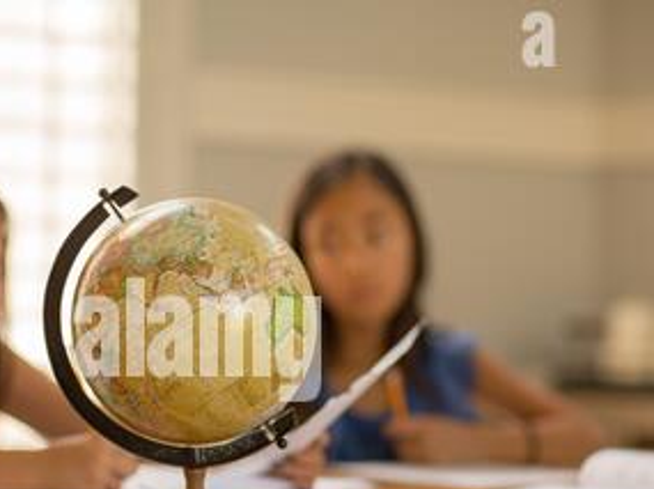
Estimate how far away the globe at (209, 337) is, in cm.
185.4
